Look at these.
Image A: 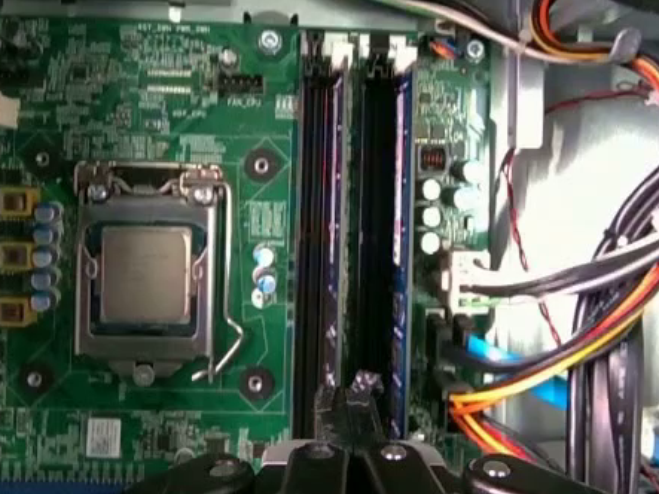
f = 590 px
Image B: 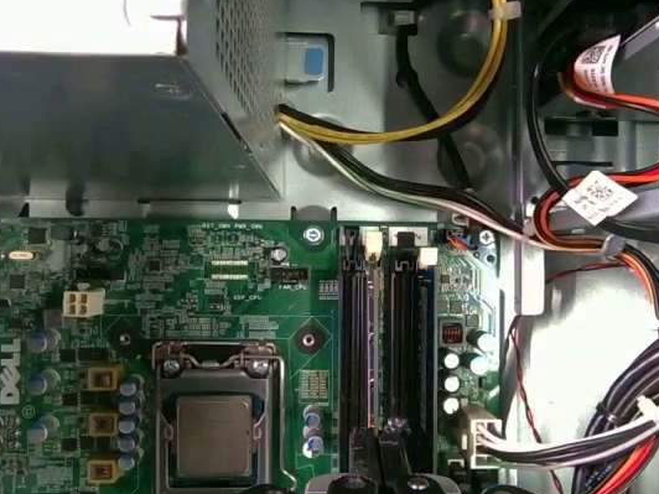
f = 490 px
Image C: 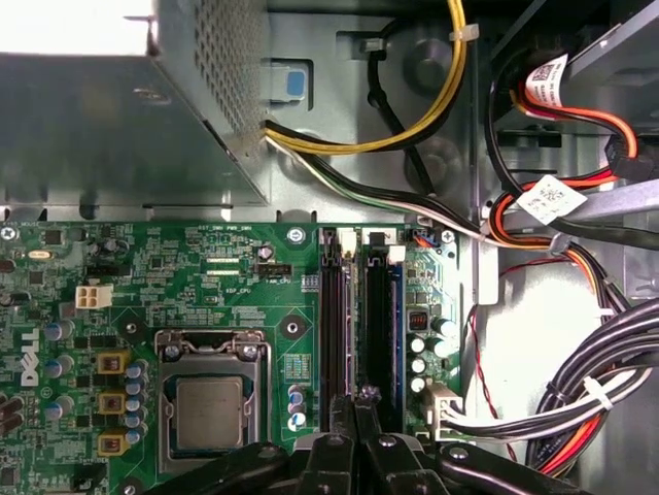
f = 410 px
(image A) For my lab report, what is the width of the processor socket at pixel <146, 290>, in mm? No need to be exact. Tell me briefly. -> 30 mm wide.
